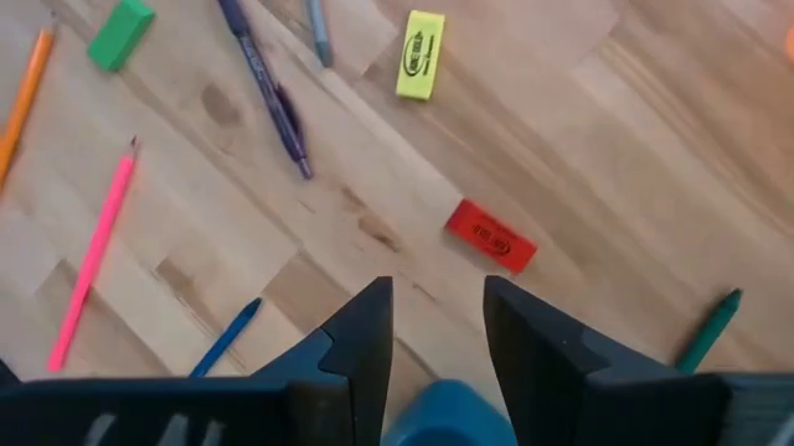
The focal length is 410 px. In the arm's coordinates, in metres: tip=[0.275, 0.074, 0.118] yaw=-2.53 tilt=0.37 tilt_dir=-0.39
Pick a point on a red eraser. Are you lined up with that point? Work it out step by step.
Red eraser: at (493, 236)
Spot straight below the gripper: (467, 245)
Offset right in the picture ≈ 0.014 m
Offset up in the picture ≈ 0.006 m
Picture right, in the arm's axes = (cos(yaw), sin(yaw)) = (cos(-2.53), sin(-2.53)) = (-0.819, -0.574)
Picture up, in the arm's axes = (-sin(yaw), cos(yaw)) = (0.574, -0.819)
Move = offset right × picture right + offset up × picture up = 0.014 × (-0.819, -0.574) + 0.006 × (0.574, -0.819) = (-0.008, -0.013) m
Target = tip + move = (0.275, 0.074) + (-0.008, -0.013) = (0.267, 0.061) m
Distance to move = √((-0.008)² + (-0.013)²) = 0.015 m
Lined up (within 0.02 m)? 0.015 < 0.02, so yes
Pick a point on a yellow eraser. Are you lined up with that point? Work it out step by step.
Yellow eraser: at (421, 53)
Spot straight below the gripper: (467, 245)
Offset right in the picture ≈ -0.027 m
Offset up in the picture ≈ 0.109 m
Picture right, in the arm's axes = (cos(yaw), sin(yaw)) = (cos(-2.53), sin(-2.53)) = (-0.819, -0.574)
Picture up, in the arm's axes = (-sin(yaw), cos(yaw)) = (0.574, -0.819)
Move = offset right × picture right + offset up × picture up = -0.027 × (-0.819, -0.574) + 0.109 × (0.574, -0.819) = (0.085, -0.074) m
Target = tip + move = (0.275, 0.074) + (0.085, -0.074) = (0.360, 0.000) m
Distance to move = √(0.085² + (-0.074)²) = 0.113 m
Lined up (within 0.02 m)? 0.113 ≥ 0.02, so no
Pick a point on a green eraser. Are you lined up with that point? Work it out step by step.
Green eraser: at (119, 34)
Spot straight below the gripper: (467, 245)
Offset right in the picture ≈ -0.224 m
Offset up in the picture ≈ 0.135 m
Picture right, in the arm's axes = (cos(yaw), sin(yaw)) = (cos(-2.53), sin(-2.53)) = (-0.819, -0.574)
Picture up, in the arm's axes = (-sin(yaw), cos(yaw)) = (0.574, -0.819)
Move = offset right × picture right + offset up × picture up = -0.224 × (-0.819, -0.574) + 0.135 × (0.574, -0.819) = (0.261, 0.018) m
Target = tip + move = (0.275, 0.074) + (0.261, 0.018) = (0.536, 0.092) m
Distance to move = √(0.261² + 0.018²) = 0.262 m
Lined up (within 0.02 m)? 0.262 ≥ 0.02, so no
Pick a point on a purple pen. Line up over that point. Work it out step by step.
Purple pen: at (267, 92)
Spot straight below the gripper: (467, 245)
Offset right in the picture ≈ -0.120 m
Offset up in the picture ≈ 0.092 m
Picture right, in the arm's axes = (cos(yaw), sin(yaw)) = (cos(-2.53), sin(-2.53)) = (-0.819, -0.574)
Picture up, in the arm's axes = (-sin(yaw), cos(yaw)) = (0.574, -0.819)
Move = offset right × picture right + offset up × picture up = -0.120 × (-0.819, -0.574) + 0.092 × (0.574, -0.819) = (0.151, -0.006) m
Target = tip + move = (0.275, 0.074) + (0.151, -0.006) = (0.426, 0.068) m
Distance to move = √(0.151² + (-0.006)²) = 0.151 m
Lined up already (within 0.02 m)? 0.151 ≥ 0.02, so no
